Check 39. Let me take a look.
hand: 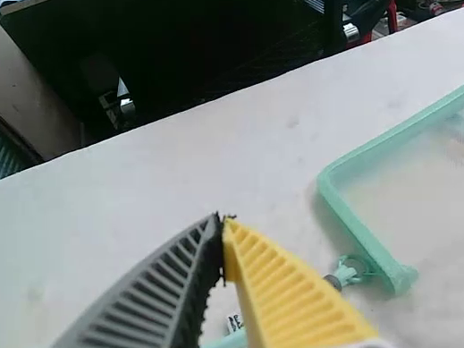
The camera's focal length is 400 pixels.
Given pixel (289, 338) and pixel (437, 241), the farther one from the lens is pixel (437, 241).
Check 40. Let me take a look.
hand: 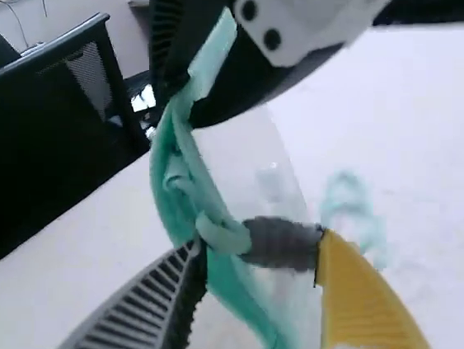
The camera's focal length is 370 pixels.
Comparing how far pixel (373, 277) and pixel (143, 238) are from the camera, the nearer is pixel (373, 277).
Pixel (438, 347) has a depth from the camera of 23 centimeters.
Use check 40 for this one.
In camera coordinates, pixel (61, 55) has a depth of 68 centimeters.
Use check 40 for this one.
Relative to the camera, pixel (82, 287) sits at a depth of 37 centimeters.
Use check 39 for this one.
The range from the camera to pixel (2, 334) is 33 centimeters.
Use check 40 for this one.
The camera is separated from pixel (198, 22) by 13 centimeters.
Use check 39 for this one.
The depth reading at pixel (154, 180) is 44 centimeters.
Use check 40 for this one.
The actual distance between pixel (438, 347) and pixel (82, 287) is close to 31 centimeters.
